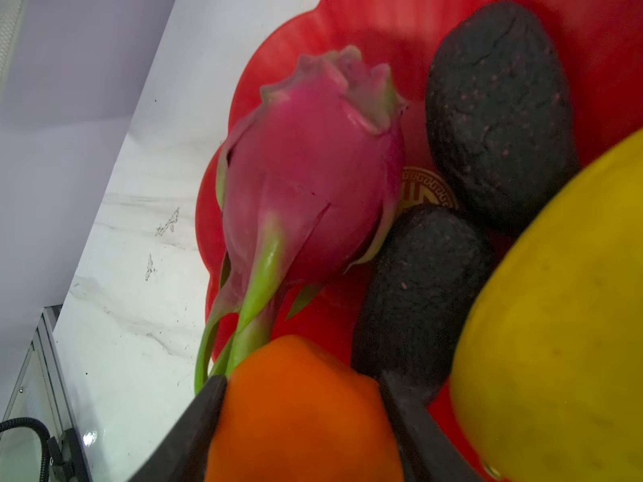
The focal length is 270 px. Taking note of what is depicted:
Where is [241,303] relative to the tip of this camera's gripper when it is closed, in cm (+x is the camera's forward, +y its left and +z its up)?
(3.1, 3.0, 2.0)

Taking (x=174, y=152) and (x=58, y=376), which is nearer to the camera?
(x=174, y=152)

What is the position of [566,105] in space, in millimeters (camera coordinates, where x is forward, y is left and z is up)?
(106, -90, 47)

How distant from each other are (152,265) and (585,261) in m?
0.339

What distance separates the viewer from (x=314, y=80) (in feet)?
0.350

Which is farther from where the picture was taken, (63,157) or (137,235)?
(63,157)

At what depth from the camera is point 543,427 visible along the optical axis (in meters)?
0.082

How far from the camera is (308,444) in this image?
0.248ft

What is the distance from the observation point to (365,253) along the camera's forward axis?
12.9 cm

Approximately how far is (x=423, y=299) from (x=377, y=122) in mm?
69

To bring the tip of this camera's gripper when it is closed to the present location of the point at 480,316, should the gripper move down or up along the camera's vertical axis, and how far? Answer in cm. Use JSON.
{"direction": "up", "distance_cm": 2.3}

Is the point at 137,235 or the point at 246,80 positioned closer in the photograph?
the point at 246,80

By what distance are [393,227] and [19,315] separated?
0.640 m

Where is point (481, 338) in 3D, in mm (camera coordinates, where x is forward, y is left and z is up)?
(96, -53, -30)

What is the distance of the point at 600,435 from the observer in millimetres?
74

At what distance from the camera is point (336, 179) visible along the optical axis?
107 mm

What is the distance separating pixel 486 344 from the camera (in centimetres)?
9.4

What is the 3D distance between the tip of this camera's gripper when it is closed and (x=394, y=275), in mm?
58

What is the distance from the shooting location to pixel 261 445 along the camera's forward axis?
75 millimetres

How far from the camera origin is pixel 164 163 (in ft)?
0.996

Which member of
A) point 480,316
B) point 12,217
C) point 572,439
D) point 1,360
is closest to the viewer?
point 572,439

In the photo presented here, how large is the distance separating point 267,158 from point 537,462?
125 mm

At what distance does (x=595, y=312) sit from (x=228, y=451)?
103 mm

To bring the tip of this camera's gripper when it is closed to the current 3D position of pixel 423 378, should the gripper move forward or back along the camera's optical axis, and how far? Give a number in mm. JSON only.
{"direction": "forward", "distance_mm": 21}

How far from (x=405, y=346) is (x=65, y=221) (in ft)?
1.759

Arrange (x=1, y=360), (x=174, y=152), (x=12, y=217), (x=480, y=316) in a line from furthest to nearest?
1. (x=1, y=360)
2. (x=12, y=217)
3. (x=174, y=152)
4. (x=480, y=316)

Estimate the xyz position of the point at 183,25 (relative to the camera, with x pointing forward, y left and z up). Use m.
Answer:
(0.315, 0.171, 0.251)
